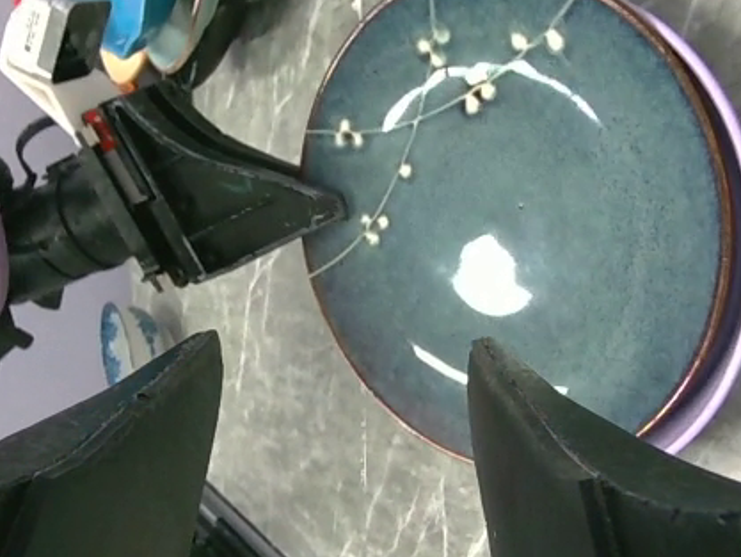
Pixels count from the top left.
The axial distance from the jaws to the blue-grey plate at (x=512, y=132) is 0.148 metres.
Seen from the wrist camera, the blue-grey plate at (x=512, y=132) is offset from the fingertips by 0.066 metres to the right.
